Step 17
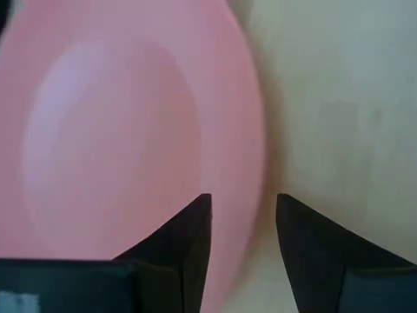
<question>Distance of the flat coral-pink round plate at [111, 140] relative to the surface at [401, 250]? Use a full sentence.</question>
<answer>The vector from the surface at [401, 250] to the flat coral-pink round plate at [111, 140] has a length of 17.6 cm.</answer>
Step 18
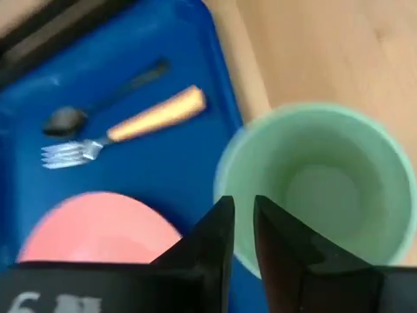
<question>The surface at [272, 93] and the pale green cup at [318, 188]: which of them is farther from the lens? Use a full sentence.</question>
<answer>Between the surface at [272, 93] and the pale green cup at [318, 188], the greater distance from the camera belongs to the surface at [272, 93].</answer>
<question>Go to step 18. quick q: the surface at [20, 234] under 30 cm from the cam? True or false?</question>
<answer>False.</answer>
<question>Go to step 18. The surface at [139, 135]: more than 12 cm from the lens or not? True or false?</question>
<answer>True.</answer>
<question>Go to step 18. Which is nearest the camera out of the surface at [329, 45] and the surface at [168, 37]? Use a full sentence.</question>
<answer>For the surface at [329, 45] versus the surface at [168, 37], closer to the camera is the surface at [329, 45].</answer>
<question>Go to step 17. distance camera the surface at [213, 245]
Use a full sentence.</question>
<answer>In camera coordinates, the surface at [213, 245] has a depth of 14.7 cm.</answer>
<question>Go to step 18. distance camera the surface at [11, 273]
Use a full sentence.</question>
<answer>The surface at [11, 273] sits 3.5 cm from the camera.</answer>
